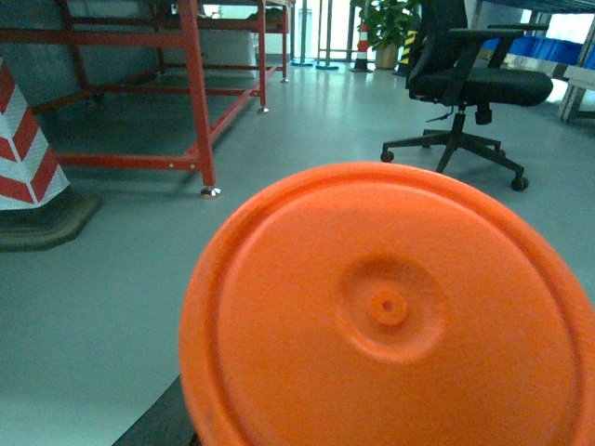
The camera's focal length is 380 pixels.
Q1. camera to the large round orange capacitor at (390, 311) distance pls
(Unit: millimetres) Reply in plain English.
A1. The camera sees the large round orange capacitor at (390, 311) at a depth of 68 millimeters.

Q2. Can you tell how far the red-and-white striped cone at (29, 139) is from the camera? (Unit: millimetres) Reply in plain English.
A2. The distance between the lens and the red-and-white striped cone at (29, 139) is 1136 millimeters.

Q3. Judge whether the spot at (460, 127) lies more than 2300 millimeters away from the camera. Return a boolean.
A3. false

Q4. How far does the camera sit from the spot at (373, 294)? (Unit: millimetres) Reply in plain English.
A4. The depth of the spot at (373, 294) is 71 millimeters.

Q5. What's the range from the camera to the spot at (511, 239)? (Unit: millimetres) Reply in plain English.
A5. The distance between the lens and the spot at (511, 239) is 71 millimeters.

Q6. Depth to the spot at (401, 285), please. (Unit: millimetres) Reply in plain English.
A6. The z-distance from the camera to the spot at (401, 285) is 71 millimeters.

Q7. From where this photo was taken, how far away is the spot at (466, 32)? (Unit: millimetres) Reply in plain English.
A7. Along the camera's viewing axis, the spot at (466, 32) is 1321 millimeters out.

